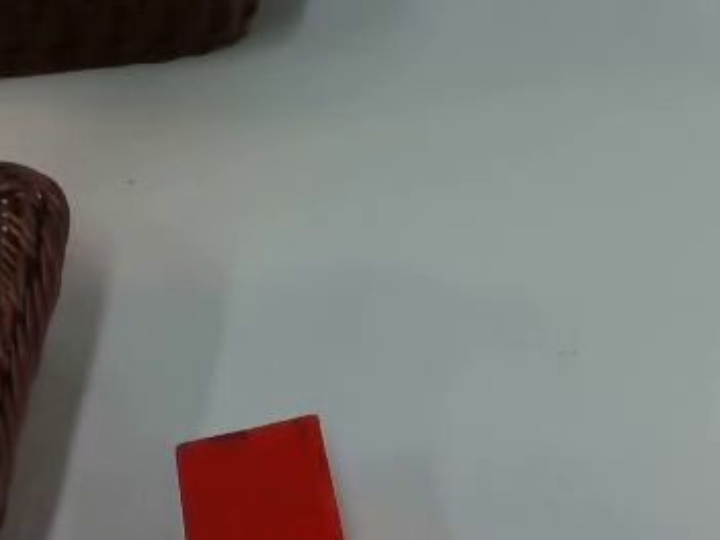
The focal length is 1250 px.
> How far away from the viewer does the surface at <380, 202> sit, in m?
0.555 meters
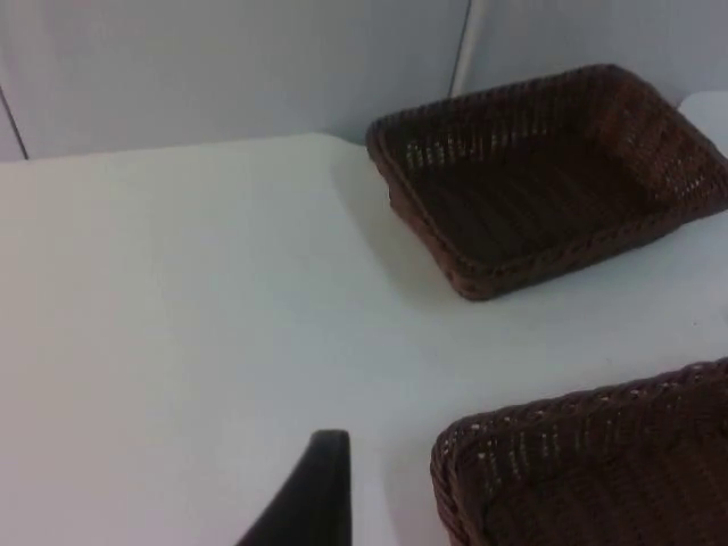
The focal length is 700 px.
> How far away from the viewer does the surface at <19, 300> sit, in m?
0.538 meters
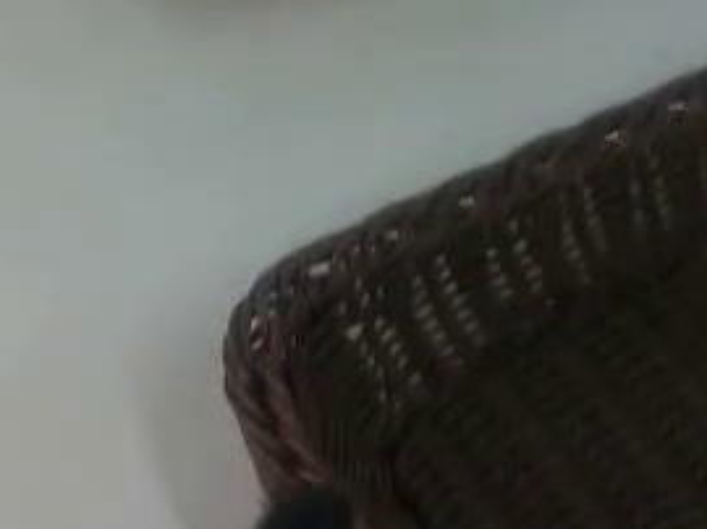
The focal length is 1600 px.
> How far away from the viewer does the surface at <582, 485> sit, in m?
0.443 meters
